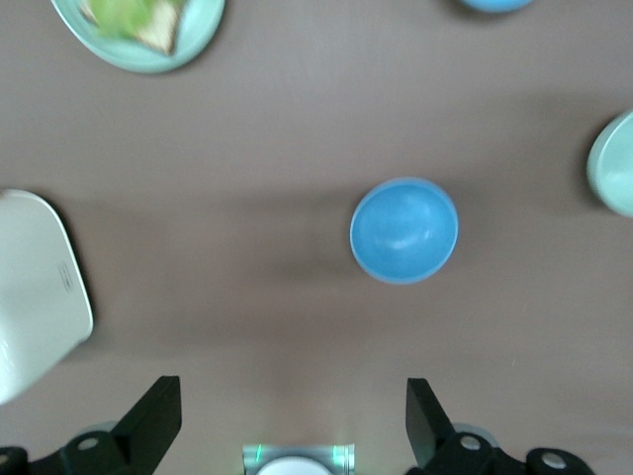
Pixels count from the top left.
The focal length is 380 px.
[request] What's the distance to the blue bowl @ <405, 231> from the camera position, in millimeters?
[reply] 521 millimeters
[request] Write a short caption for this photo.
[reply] A robot gripper's view of bowls, a plate of food and a white object on a greyish surface.
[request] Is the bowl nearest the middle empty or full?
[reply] It is empty.
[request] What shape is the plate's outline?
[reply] Round
